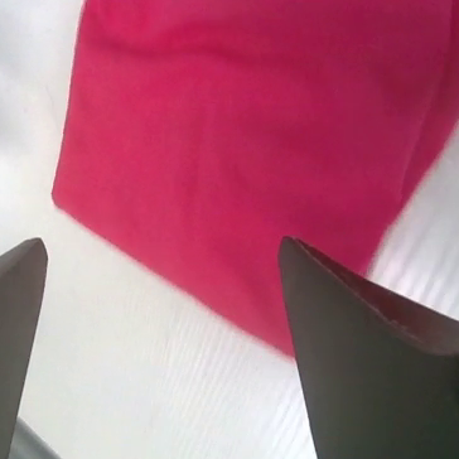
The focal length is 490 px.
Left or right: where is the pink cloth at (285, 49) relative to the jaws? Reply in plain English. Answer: Right for the pink cloth at (285, 49).
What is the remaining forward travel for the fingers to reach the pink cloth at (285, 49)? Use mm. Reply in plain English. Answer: The pink cloth at (285, 49): 115 mm.
